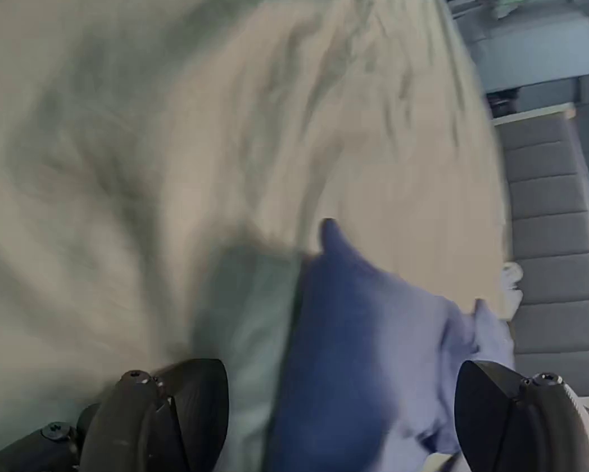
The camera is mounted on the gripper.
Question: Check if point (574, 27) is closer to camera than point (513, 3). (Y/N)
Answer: Y

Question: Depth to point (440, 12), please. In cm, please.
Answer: 50.0 cm

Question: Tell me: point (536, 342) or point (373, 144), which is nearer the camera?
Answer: Point (373, 144)

